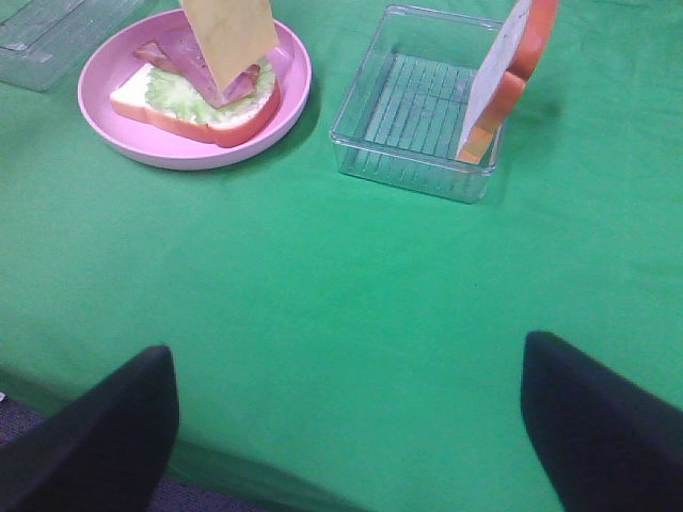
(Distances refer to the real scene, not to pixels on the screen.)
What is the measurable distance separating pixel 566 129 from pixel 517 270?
6.59 inches

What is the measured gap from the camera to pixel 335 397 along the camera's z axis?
34.0 cm

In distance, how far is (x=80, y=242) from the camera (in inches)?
15.98

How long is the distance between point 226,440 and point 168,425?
9.13 inches

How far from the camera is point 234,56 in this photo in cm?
43.8

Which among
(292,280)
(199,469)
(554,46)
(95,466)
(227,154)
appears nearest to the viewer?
(95,466)

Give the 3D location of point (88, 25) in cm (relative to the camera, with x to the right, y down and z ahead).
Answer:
(-26.0, -21.8, 55.3)

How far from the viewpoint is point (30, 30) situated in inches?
21.48

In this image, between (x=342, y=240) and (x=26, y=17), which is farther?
(x=26, y=17)

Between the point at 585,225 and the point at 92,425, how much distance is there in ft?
1.349

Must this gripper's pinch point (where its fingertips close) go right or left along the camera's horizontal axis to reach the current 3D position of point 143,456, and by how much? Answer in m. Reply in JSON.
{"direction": "left", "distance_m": 0.037}

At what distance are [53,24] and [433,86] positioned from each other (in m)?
0.393

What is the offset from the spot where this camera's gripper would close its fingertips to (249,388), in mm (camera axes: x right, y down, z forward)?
(-59, 66, 223)

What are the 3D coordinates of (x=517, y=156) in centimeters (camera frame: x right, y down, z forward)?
(15.2, -7.0, 46.5)

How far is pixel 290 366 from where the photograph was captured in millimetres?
352

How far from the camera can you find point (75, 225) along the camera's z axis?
0.415m

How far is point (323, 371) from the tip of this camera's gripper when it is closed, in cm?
23.7

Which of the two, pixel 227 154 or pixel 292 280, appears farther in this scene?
pixel 227 154

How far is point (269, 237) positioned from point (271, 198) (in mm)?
38

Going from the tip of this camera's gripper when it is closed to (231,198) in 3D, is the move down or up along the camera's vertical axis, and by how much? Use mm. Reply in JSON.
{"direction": "up", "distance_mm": 62}

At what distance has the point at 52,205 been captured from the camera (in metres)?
0.426

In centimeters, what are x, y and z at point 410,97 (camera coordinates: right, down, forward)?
(6.5, -13.3, 50.8)

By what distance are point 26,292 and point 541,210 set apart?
1.284 ft

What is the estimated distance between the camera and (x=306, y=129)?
481mm

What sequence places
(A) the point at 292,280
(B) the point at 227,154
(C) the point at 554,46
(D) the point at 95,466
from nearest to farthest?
(D) the point at 95,466 < (A) the point at 292,280 < (B) the point at 227,154 < (C) the point at 554,46

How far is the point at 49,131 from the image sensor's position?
0.472 m

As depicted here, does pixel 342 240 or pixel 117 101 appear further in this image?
pixel 117 101
